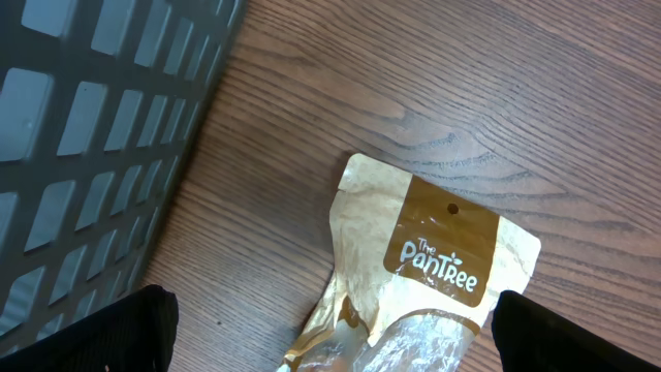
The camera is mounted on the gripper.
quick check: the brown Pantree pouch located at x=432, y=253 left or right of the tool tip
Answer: right
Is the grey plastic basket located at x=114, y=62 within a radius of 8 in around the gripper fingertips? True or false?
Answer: true
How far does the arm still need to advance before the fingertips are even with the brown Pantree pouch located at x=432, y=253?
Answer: 100 mm
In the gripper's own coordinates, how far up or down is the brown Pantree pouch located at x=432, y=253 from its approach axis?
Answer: 58 mm down
